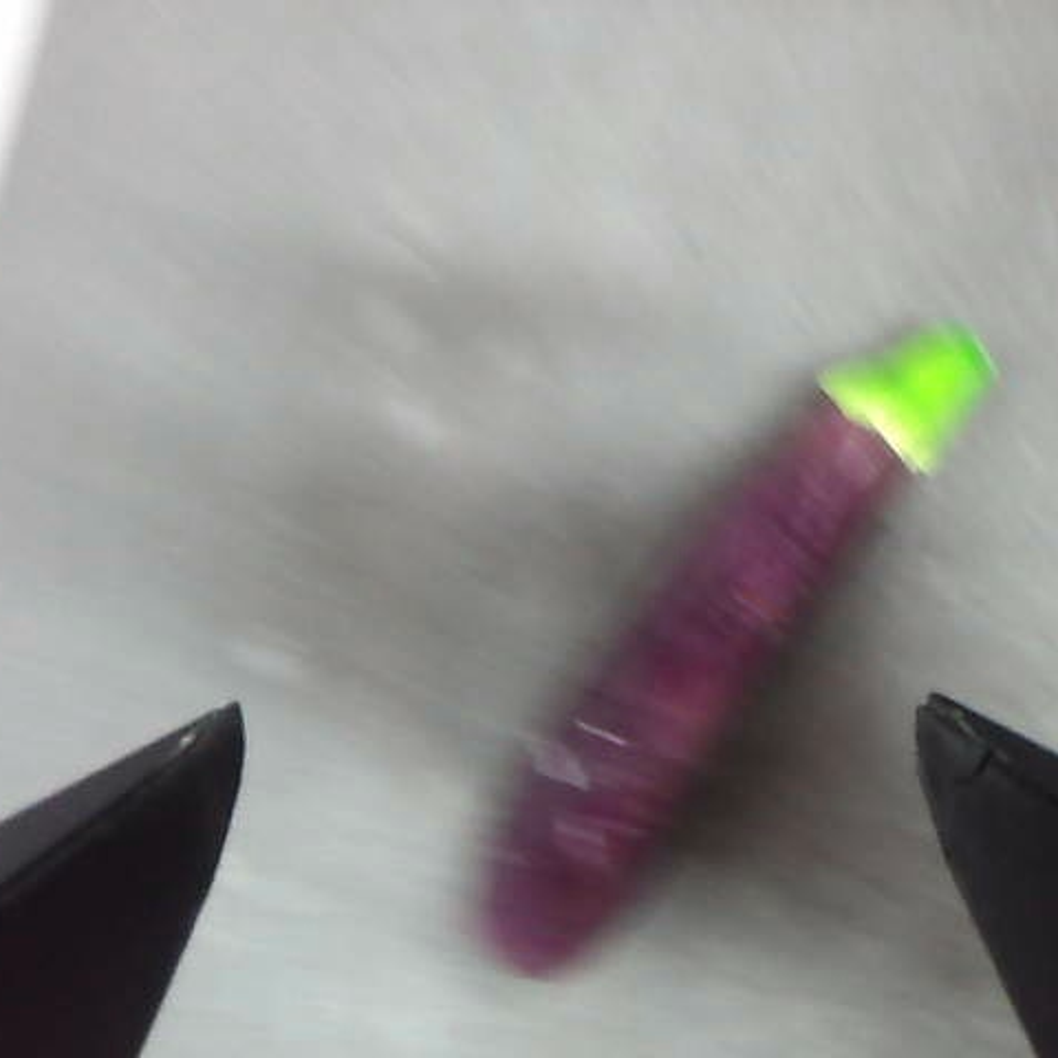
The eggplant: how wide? around 32 mm
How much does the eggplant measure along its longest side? around 181 mm
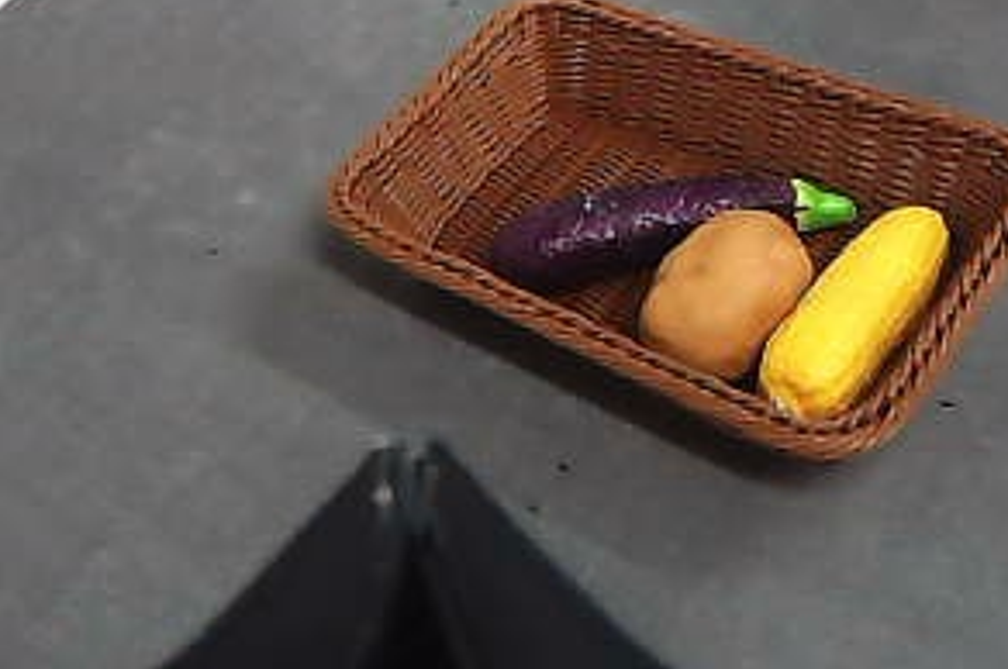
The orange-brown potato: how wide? around 54 mm
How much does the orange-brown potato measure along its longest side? around 79 mm
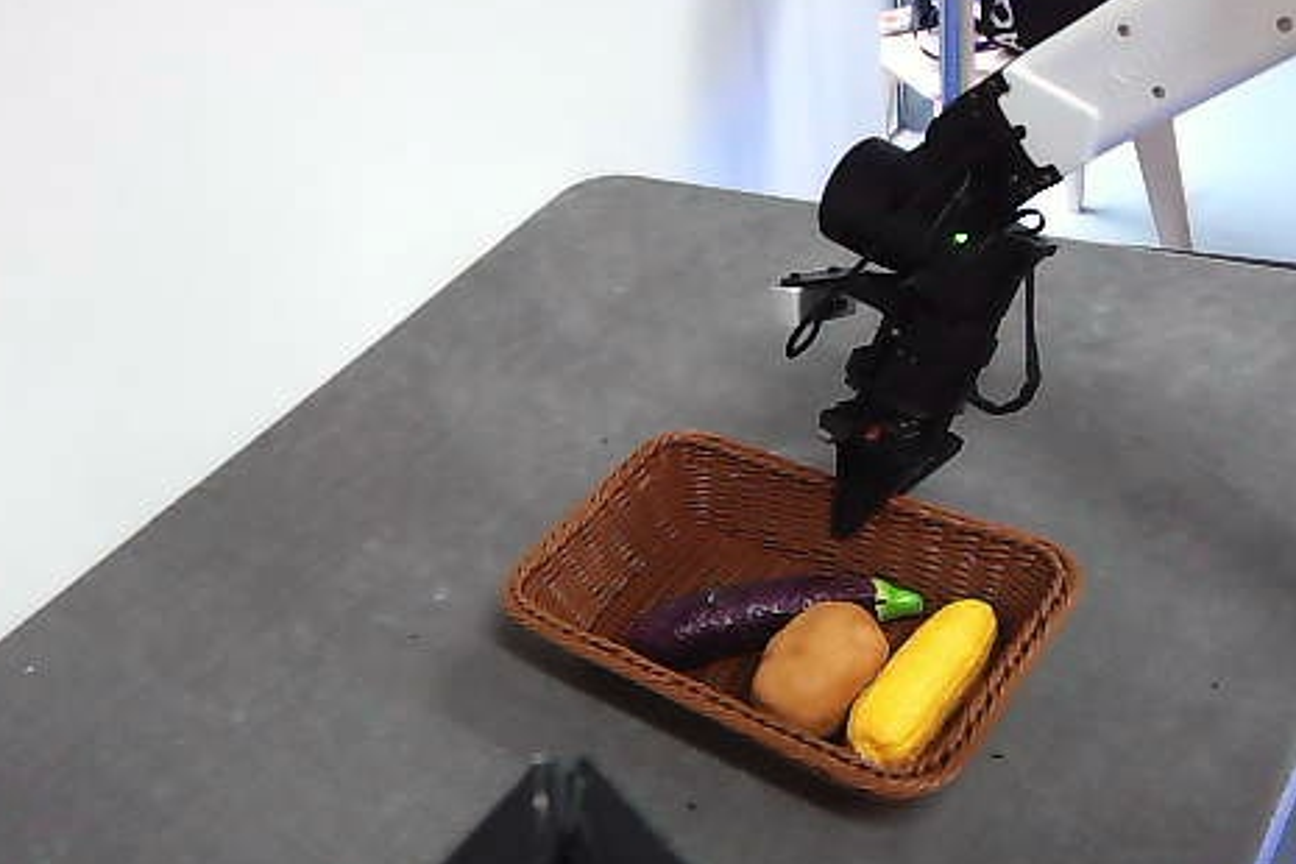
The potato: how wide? around 56 mm
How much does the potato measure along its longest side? around 80 mm
